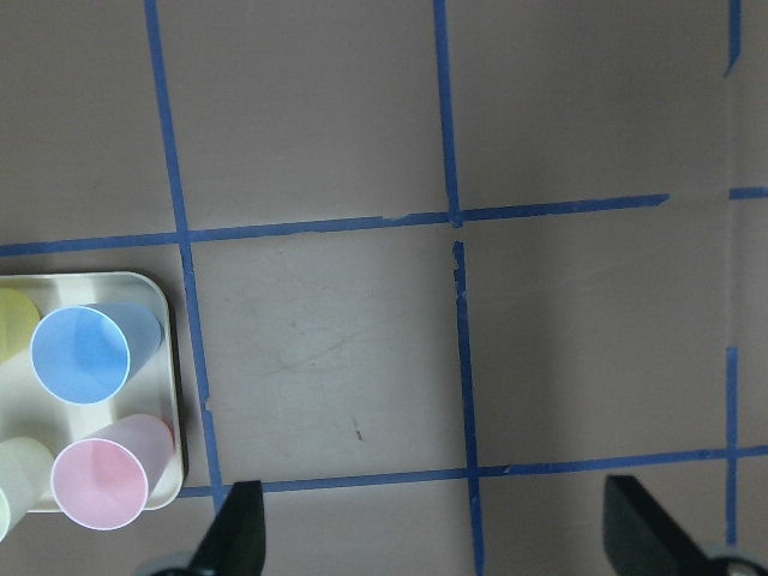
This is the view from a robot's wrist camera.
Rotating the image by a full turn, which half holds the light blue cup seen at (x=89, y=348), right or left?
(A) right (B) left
(B) left

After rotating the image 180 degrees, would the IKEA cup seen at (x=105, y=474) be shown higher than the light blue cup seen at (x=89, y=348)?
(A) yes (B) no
(A) yes

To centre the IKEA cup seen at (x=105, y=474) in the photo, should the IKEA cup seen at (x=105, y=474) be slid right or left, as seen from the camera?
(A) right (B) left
(A) right

